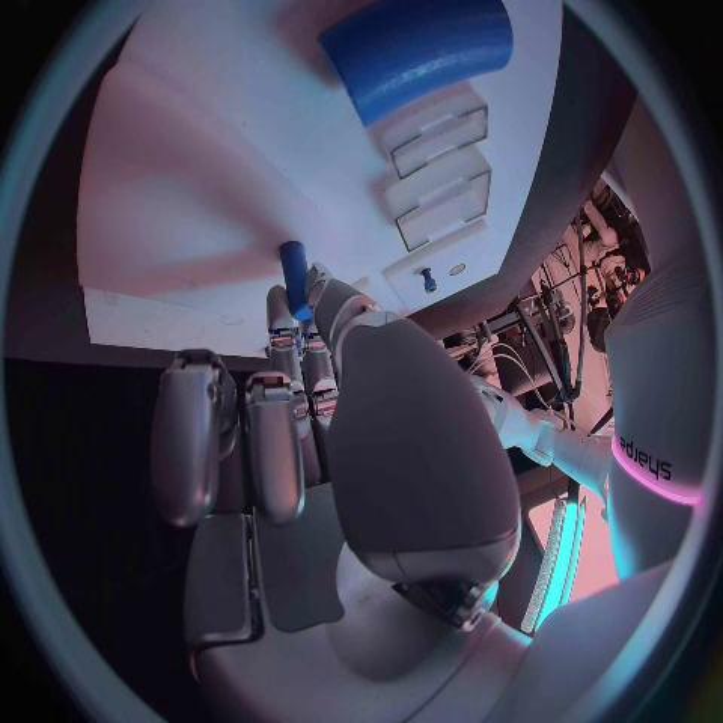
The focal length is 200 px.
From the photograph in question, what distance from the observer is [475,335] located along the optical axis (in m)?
1.53

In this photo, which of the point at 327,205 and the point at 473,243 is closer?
the point at 327,205

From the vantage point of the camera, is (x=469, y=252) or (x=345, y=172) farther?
(x=469, y=252)

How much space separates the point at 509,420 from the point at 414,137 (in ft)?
1.45

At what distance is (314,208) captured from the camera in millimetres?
110

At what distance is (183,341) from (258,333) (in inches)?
3.51

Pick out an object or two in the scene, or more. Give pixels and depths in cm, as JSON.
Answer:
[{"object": "small blue peg", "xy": [294, 277], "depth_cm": 12.6}]

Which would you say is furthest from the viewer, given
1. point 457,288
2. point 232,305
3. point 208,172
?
point 457,288

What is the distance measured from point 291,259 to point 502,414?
0.43 metres

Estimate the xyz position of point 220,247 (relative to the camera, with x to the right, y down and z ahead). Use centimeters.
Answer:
(-8.7, -5.8, 10.6)

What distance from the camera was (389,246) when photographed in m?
0.16

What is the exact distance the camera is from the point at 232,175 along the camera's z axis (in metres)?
0.07

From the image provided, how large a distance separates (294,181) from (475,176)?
4.07 inches

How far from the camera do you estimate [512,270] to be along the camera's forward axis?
0.29 metres

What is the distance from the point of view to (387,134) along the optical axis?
0.08m

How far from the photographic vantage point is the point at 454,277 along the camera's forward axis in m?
0.24

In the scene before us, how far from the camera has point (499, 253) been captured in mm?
217

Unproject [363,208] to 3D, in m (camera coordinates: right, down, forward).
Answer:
(0.005, -0.081, 0.120)
